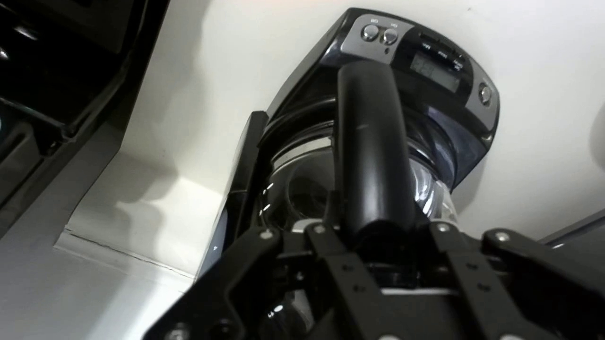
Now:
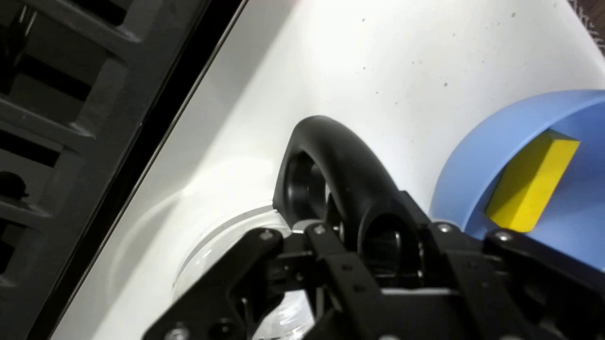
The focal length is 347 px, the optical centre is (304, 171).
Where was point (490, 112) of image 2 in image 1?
out of view
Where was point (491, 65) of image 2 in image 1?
out of view
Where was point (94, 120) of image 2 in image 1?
out of view
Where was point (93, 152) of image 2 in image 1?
out of view
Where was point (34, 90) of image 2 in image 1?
out of view
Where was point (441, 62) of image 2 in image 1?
out of view
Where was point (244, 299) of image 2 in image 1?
on the gripper
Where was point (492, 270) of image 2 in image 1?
on the gripper
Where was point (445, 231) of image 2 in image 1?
on the gripper
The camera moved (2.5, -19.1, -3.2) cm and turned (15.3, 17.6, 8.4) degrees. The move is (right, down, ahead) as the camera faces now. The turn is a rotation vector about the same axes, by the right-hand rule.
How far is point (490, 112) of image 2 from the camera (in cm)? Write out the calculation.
Same point in image 1: out of view, so can't triangulate
Estimated depth ≈ 25.3 cm
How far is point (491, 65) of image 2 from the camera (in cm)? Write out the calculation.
Same point in image 1: out of view, so can't triangulate
Estimated depth ≈ 23.6 cm
